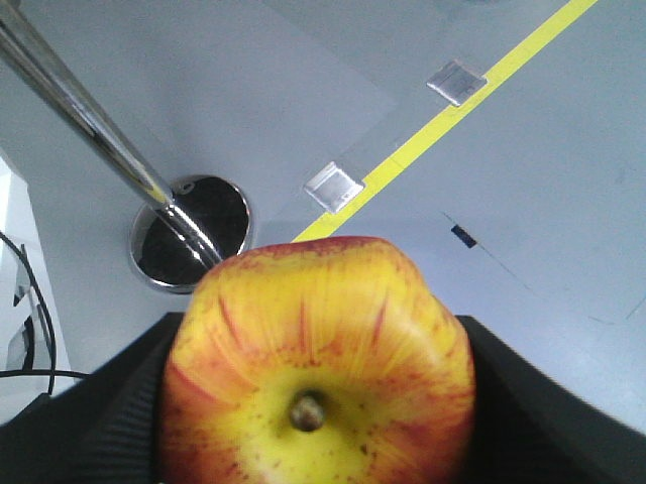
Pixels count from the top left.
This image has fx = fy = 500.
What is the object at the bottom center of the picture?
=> An apple
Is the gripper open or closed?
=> The gripper is open, with its jaws apart around the item between them.
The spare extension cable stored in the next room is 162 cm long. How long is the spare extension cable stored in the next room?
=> The spare extension cable is 162 cm long.
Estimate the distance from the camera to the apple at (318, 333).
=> 0.09 meters
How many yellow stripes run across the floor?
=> One
